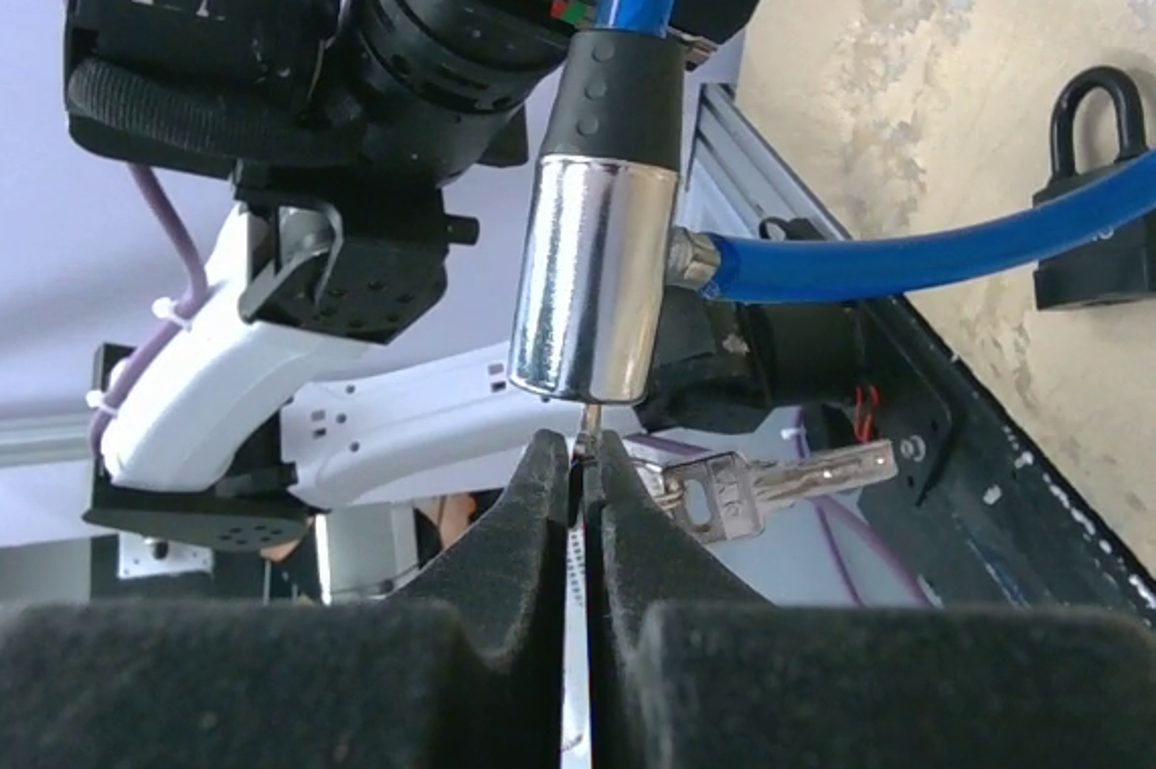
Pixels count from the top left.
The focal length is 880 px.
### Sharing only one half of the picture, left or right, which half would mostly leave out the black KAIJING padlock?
left

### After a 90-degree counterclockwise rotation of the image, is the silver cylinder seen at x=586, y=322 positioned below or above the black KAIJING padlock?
below

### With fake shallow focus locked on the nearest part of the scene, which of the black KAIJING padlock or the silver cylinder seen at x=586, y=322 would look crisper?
the silver cylinder

